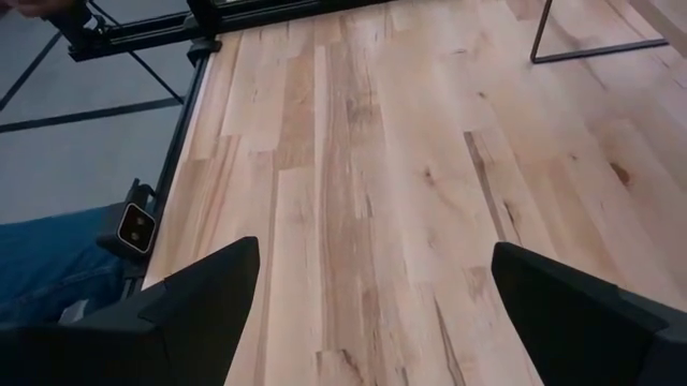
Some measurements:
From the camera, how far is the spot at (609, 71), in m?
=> 0.426 m
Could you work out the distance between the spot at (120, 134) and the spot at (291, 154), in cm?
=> 175.2 cm
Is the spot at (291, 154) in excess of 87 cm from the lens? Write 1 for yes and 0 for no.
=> 0
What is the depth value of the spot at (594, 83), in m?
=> 0.419 m
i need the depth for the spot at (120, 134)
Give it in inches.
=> 70.0 in
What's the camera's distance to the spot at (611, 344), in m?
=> 0.065 m
